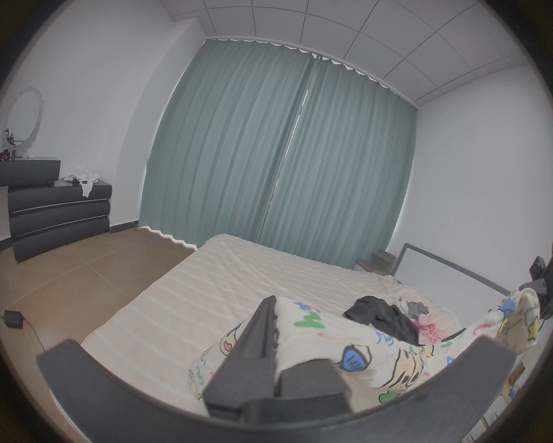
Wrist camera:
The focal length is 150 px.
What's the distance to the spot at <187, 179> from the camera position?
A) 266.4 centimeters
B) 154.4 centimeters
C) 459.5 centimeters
B

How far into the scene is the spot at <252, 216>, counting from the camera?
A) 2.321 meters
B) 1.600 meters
B

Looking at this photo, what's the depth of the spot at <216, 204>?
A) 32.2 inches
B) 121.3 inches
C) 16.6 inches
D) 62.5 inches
D

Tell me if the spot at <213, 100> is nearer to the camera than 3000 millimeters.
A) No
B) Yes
B

